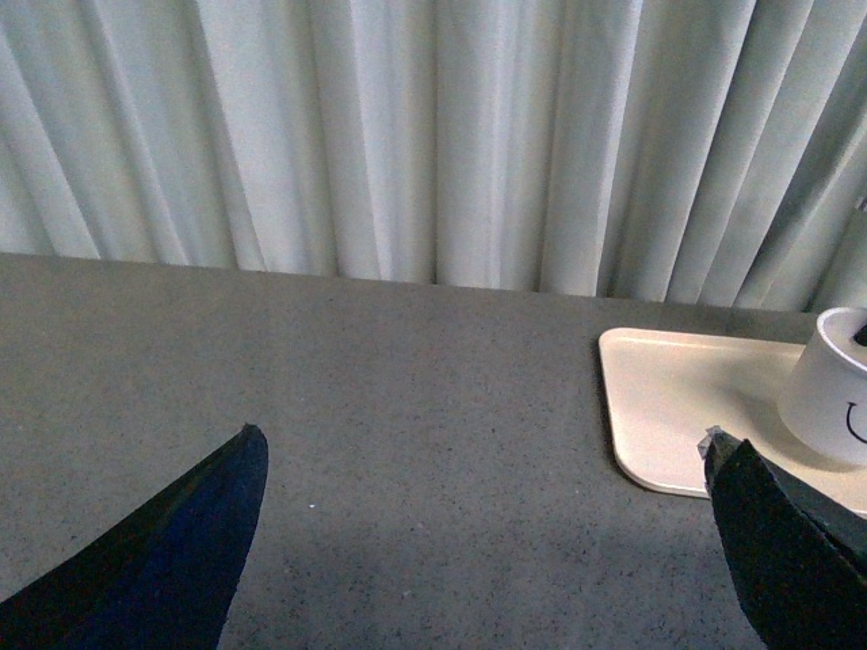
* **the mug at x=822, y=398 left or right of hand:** right
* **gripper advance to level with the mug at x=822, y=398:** 24.0 cm
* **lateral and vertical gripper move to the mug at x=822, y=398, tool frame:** right 27.9 cm, down 17.0 cm
